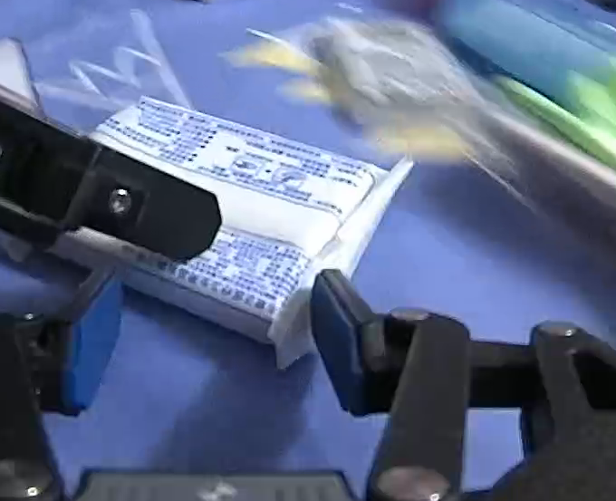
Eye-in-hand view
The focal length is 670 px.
<question>In the actual world, the surface at (72, 4) is how far from the surface at (421, 342) (cm)? A rough figure will do.</question>
<answer>32</answer>
<question>Between the surface at (226, 92) and the surface at (421, 342), which is nearer the lens?</question>
<answer>surface at (421, 342)</answer>
<question>Less than 60 cm from the camera: is that where the surface at (554, 28) is?</question>
<answer>Yes.</answer>
<question>Distance between the surface at (226, 92) and the surface at (32, 165) please
I need it in cm. A rough figure will do.</question>
<answer>18</answer>
